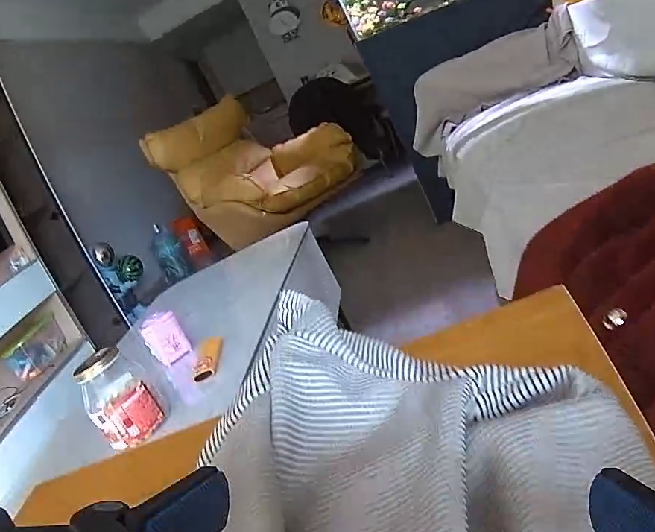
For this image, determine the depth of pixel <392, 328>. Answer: about 1.69 m
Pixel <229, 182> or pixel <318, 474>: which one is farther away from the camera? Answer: pixel <229, 182>
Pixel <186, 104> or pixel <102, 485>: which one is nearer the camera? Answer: pixel <102, 485>
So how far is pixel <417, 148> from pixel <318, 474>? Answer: about 1.87 m
